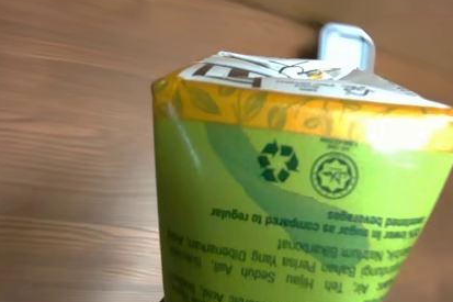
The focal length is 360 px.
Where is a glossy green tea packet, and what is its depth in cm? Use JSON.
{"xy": [306, 152], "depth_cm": 4.9}
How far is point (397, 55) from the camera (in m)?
0.695
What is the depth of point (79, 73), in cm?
47.7
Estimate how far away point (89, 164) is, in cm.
46.2
